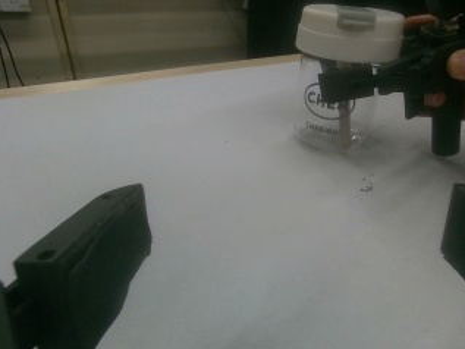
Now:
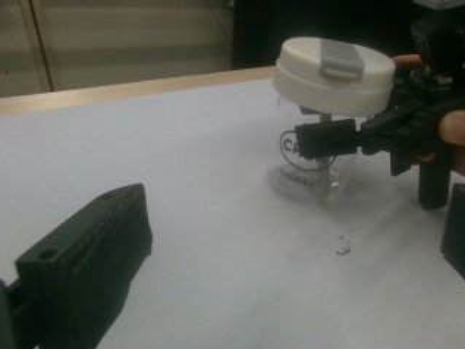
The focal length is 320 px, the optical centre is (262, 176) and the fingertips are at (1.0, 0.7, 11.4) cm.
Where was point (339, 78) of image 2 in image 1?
[354, 27]
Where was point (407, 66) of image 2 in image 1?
[418, 25]
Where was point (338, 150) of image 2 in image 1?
[357, 92]
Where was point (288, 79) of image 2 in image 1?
[310, 36]
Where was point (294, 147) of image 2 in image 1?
[317, 98]
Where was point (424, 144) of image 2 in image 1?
[434, 81]
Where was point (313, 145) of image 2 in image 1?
[334, 89]
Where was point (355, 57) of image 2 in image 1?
[368, 10]
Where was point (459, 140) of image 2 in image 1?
out of view
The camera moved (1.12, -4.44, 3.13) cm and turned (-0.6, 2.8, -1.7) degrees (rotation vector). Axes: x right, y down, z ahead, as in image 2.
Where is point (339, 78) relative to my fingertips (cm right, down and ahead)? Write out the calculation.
Same point in image 1: (354, 27)
Lens distortion: small
With the camera's turn undone = (354, 27) rotated by (0.6, -2.8, 1.7) degrees = (342, 27)
Parallax in y = 27 − 78 = -51 px
Pixels from centre = 27 − 176 = -149 px
Depth = (focal length × move down − pixels from centre × move ahead) / parallax = (320 × (-4.44) − (-149) × 3.13) / (-51) = (-1420.8 − (-466.37)) / (-51) = -954.43 / (-51) = 18.7 cm
Right of the camera = (x − centre x) × depth / focal length = (339 − 262) × 18.7 / 320 = 4.5 cm
Down from the camera = (y − centre y) × depth / focal length = (78 − 176) × 18.7 / 320 = -5.7 cm
From the fingertips = (right, down, depth) − fingertips = (4.5, -5.7, 18.7) − (1.0, 0.7, 11.4) = (3.5, -6.4, 7.3) cm
Between the fingers? no
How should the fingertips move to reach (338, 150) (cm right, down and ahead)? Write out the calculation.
Same point in image 1: (357, 92)
Lens distortion: small
With the camera's turn undone = (357, 92) rotated by (0.6, -2.8, 1.7) degrees = (343, 92)
Parallax in y = 92 − 150 = -58 px
Pixels from centre = 92 − 176 = -84 px
Depth = (focal length × move down − pixels from centre × move ahead) / parallax = (320 × (-4.44) − (-84) × 3.13) / (-58) = (-1420.8 − (-262.92)) / (-58) = -1157.88 / (-58) = 20.0 cm
Right of the camera = (x − centre x) × depth / focal length = (338 − 262) × 20.0 / 320 = 4.8 cm
Down from the camera = (y − centre y) × depth / focal length = (150 − 176) × 20.0 / 320 = -1.6 cm
From the fingertips = (right, down, depth) − fingertips = (4.8, -1.6, 20.0) − (1.0, 0.7, 11.4) = (3.8, -2.3, 8.6) cm
Between the fingers? no
